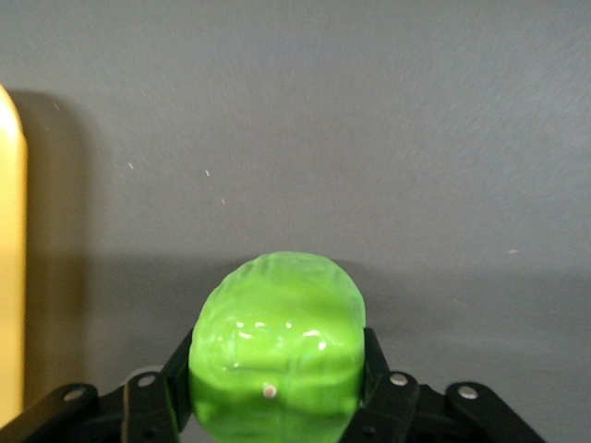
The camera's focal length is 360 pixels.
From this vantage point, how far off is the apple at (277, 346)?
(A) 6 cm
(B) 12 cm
(B) 12 cm
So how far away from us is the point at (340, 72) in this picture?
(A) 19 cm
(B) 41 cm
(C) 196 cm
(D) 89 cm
(A) 19 cm
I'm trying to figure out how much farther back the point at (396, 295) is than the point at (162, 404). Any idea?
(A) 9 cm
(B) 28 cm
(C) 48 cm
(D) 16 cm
(A) 9 cm
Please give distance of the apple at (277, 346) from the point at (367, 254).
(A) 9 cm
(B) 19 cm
(A) 9 cm
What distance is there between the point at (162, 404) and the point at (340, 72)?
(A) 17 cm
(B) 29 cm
(A) 17 cm
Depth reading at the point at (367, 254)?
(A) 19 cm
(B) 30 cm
(A) 19 cm
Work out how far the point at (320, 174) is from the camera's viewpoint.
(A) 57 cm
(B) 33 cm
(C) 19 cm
(C) 19 cm
